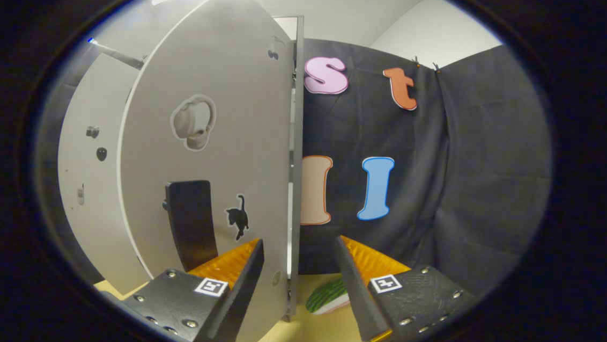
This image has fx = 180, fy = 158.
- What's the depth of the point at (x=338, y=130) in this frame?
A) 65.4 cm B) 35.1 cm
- A
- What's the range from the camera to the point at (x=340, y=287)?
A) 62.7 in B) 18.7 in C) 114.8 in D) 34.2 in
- B
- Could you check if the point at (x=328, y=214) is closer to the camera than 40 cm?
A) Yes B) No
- B
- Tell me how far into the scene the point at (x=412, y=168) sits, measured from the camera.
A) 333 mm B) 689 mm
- B
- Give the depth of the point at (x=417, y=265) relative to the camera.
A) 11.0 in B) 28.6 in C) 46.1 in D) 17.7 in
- B
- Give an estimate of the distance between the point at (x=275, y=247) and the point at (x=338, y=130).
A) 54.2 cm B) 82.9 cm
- A
